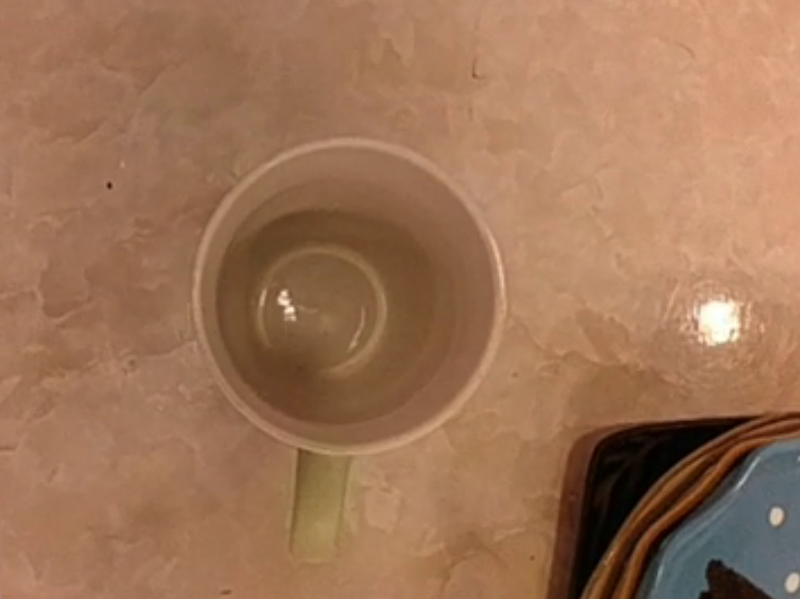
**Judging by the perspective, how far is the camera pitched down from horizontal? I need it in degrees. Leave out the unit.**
79

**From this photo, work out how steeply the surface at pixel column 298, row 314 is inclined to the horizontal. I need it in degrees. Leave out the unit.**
1

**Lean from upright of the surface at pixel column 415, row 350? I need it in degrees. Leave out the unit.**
5

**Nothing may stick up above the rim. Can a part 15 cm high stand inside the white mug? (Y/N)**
N

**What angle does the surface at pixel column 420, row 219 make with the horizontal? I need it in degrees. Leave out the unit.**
84

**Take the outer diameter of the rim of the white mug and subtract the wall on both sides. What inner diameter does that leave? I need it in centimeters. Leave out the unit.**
7

